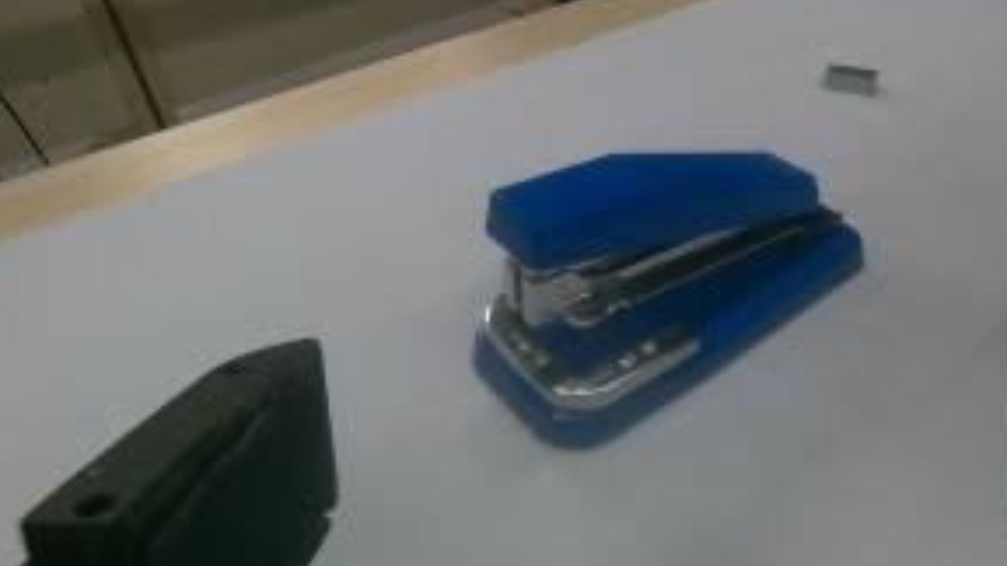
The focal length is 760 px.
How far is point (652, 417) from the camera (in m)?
0.215
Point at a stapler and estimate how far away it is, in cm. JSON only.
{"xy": [673, 246], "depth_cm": 22.0}
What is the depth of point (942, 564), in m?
0.180
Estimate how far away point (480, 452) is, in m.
0.208
